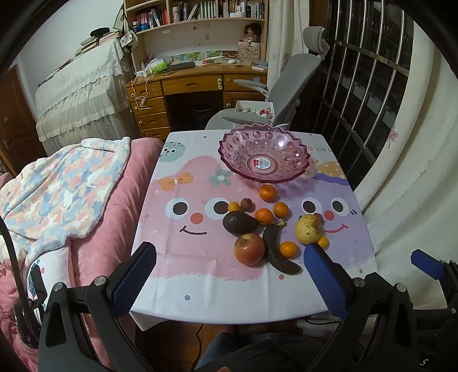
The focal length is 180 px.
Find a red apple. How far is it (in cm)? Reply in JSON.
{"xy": [249, 249], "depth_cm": 34.4}
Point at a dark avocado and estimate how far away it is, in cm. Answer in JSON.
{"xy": [240, 223], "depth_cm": 38.3}
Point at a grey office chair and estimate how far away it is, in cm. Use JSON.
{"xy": [280, 94], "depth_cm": 80.5}
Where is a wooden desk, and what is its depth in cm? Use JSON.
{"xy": [195, 83], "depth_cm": 115.2}
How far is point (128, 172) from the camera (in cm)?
73.2
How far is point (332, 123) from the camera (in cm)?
77.8
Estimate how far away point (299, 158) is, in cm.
50.6
